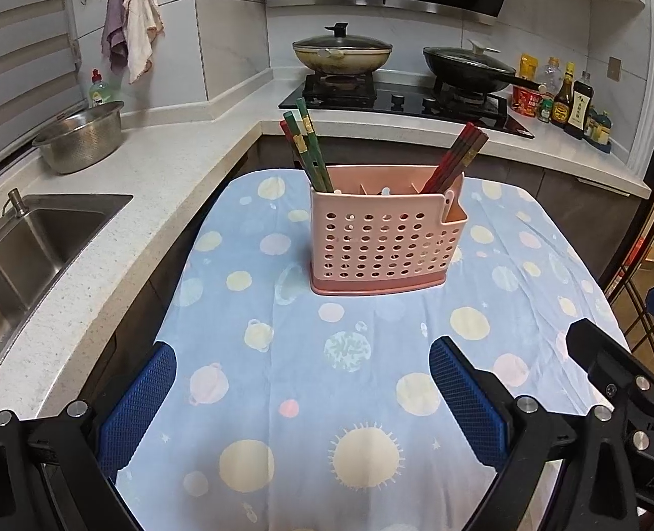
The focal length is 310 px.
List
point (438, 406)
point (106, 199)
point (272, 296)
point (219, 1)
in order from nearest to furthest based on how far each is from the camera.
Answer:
point (438, 406) < point (272, 296) < point (106, 199) < point (219, 1)

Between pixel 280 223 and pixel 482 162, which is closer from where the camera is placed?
pixel 280 223

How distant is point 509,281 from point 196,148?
63.5 cm

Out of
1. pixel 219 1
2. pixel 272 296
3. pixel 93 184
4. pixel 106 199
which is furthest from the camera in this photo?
pixel 219 1

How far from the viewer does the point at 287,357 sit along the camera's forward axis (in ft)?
1.05

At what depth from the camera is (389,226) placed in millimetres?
319

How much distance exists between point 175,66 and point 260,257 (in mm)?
613

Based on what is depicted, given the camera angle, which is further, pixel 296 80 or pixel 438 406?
pixel 296 80

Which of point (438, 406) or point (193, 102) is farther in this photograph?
point (193, 102)

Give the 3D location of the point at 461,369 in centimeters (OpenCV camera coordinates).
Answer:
(4.4, 3.4, 9.2)

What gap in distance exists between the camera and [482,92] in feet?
2.62

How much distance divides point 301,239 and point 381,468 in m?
0.33

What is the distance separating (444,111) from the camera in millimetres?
786

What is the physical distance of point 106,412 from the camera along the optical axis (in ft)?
0.20

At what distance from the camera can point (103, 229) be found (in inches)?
14.93

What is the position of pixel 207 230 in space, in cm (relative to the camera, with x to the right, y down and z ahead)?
(-19.1, -5.5, 47.2)

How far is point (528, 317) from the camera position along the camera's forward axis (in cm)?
35.9

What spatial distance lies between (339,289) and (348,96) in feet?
2.33

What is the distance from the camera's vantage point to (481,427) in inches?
2.90

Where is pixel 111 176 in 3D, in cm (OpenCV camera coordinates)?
(-44.1, -18.0, 51.1)

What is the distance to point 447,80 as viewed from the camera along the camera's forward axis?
0.81 m

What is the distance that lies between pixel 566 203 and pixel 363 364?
86.4 centimetres

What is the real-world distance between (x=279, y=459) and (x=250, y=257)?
10.70 inches
